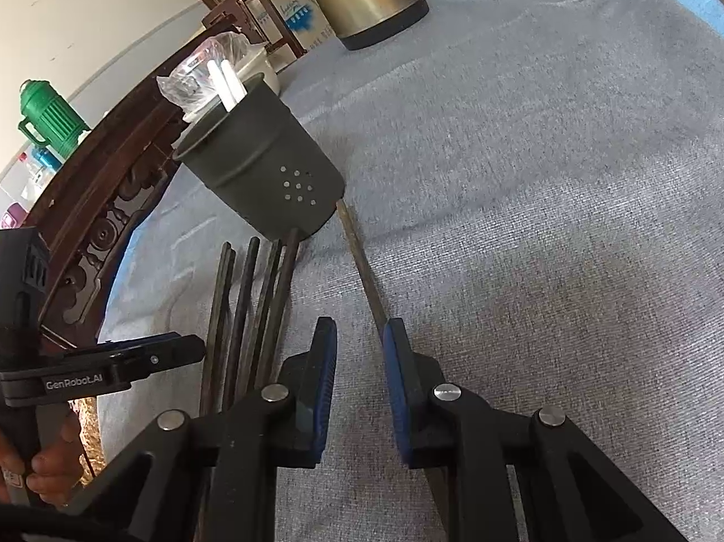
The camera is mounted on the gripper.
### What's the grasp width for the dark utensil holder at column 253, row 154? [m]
approximately 0.070 m

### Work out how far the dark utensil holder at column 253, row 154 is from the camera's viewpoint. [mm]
approximately 189 mm

